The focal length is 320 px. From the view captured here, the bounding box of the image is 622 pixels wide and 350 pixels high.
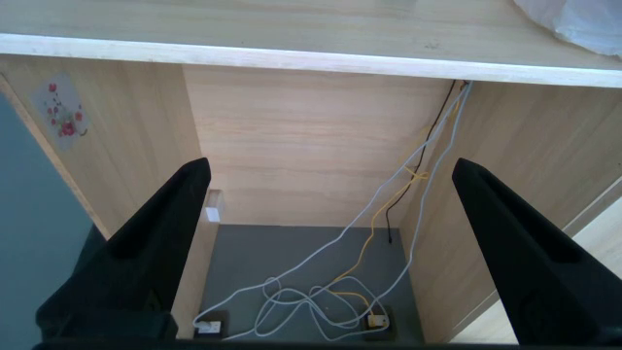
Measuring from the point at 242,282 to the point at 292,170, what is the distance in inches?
17.09

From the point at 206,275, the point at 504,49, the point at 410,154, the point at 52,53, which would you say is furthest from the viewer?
the point at 206,275

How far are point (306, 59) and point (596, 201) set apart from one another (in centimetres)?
51.8

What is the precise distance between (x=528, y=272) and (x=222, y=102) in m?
0.87

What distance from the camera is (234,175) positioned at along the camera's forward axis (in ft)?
3.51

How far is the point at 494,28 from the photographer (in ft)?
1.21

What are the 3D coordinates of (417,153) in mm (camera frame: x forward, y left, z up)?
(1001, -321, 96)

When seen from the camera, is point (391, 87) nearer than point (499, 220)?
No

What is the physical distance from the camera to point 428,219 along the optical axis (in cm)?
105.2

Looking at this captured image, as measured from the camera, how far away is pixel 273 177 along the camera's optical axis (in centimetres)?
108.4

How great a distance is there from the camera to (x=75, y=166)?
40.4 cm

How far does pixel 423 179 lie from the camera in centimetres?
107.5

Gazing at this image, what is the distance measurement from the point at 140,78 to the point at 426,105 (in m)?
0.70

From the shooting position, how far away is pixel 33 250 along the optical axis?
967mm

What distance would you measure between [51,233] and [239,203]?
59.1 centimetres

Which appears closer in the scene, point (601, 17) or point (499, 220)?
point (499, 220)

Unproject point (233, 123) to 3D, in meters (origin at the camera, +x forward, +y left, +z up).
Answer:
(0.921, 0.223, 0.171)

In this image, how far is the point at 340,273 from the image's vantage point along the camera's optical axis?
1.18 m

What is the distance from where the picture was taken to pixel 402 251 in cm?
124.5

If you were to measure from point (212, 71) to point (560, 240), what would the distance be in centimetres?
84.2

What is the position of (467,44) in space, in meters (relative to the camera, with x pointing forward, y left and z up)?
(0.323, -0.154, 0.140)

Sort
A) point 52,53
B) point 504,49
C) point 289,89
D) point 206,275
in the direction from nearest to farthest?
point 52,53 < point 504,49 < point 289,89 < point 206,275
